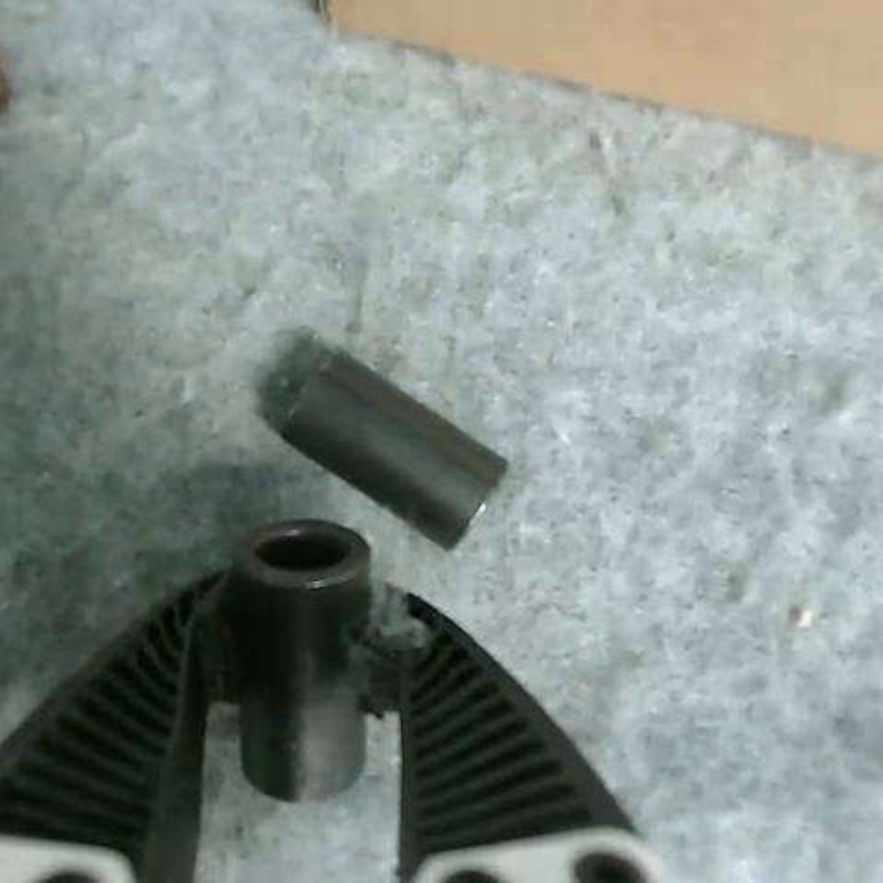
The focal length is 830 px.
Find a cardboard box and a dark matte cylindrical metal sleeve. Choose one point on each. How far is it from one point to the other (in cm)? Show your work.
Cardboard box: pixel (812, 68), depth ≈ 14.4 cm
Dark matte cylindrical metal sleeve: pixel (370, 433), depth ≈ 12.6 cm
Difference across the image ≈ 10.0 cm
Depth difference = 14.4 − 12.6 = 1.8 cm
Distance = √(difference across the image² + depth difference²) = √(10.0² + 1.8²) = 10.2 cm
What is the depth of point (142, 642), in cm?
10.3
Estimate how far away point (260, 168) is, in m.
0.152
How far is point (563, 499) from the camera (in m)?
0.140
